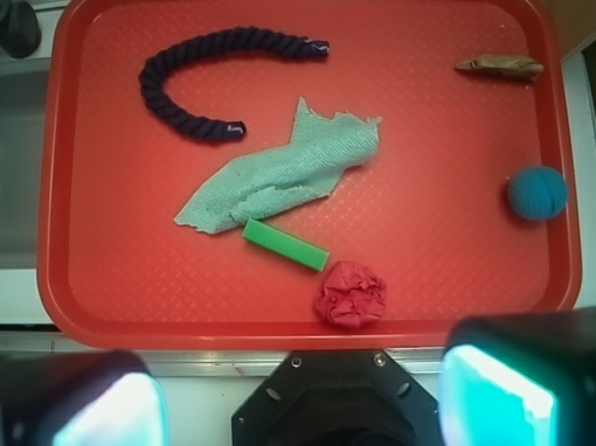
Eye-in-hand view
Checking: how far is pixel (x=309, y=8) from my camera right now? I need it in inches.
That's 12.5 in.
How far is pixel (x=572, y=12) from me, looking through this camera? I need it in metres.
About 0.283 m.
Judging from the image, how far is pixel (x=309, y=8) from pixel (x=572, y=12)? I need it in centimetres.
approx 20.9 cm
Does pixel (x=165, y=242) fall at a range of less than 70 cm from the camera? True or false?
true
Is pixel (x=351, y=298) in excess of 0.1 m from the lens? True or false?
true
